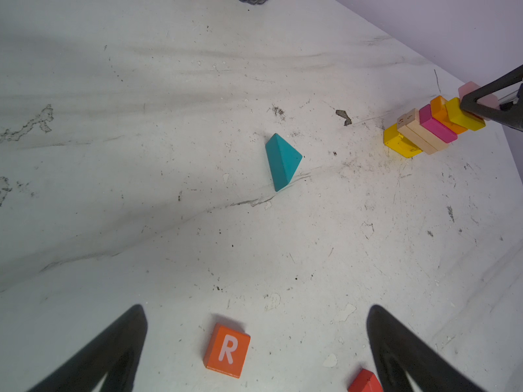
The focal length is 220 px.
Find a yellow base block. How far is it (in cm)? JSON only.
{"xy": [396, 142], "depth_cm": 36.3}
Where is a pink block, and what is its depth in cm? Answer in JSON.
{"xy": [429, 121], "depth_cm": 31.5}
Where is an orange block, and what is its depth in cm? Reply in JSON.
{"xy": [226, 353], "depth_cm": 18.0}
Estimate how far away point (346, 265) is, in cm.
27.0
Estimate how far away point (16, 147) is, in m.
0.179
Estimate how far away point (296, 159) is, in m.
0.250
